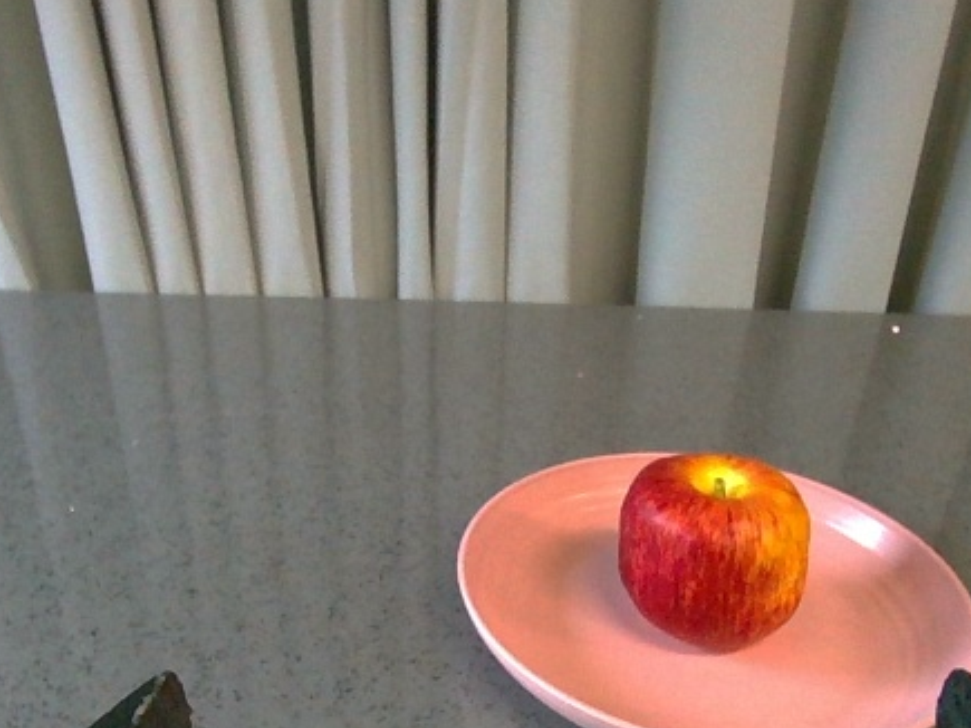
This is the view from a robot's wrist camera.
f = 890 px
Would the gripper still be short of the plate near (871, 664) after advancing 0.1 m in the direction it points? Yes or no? Yes
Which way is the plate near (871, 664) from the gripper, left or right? Right
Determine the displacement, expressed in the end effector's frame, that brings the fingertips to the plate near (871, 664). Right: 0.140 m, down: 0.148 m, forward: 0.175 m
